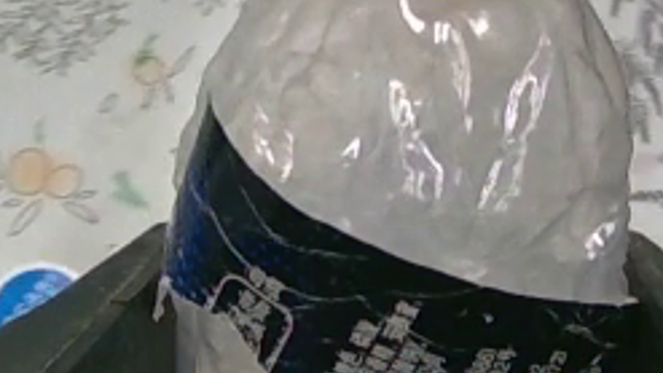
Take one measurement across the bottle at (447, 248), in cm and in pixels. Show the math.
Actual span ≈ 4.8 cm
Endpoints: (171, 235), (624, 257)
Span in the image = sqrt((624 - 171)^2 + (257 - 235)^2) = 454 px
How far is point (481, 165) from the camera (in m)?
0.102
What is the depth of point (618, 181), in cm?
11.2
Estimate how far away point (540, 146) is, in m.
0.105
